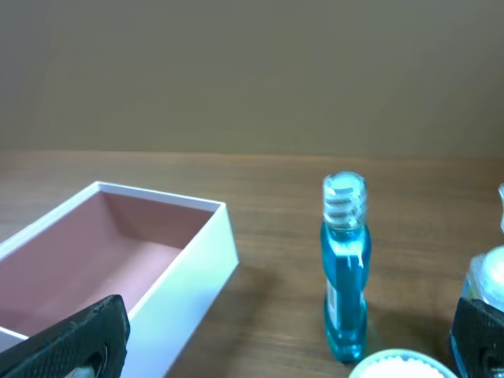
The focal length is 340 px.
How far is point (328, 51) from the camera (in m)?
0.54
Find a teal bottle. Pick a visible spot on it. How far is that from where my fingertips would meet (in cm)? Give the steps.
Where the fingertips would meet: at (298, 313), depth ≈ 9.5 cm
Teal bottle: at (345, 232), depth ≈ 24.8 cm
Forward = object depth - fingertip depth = 24.8 - 9.5 = 15.3 cm
Right of the fingertips ≈ 3.4 cm
Down from the fingertips ≈ -0.2 cm
Straight-line distance = √(forward² + right² + down²) = √(15.3² + 3.4² + (-0.2)²) = 15.7 cm
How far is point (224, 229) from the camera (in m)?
0.38
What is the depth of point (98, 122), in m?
0.69
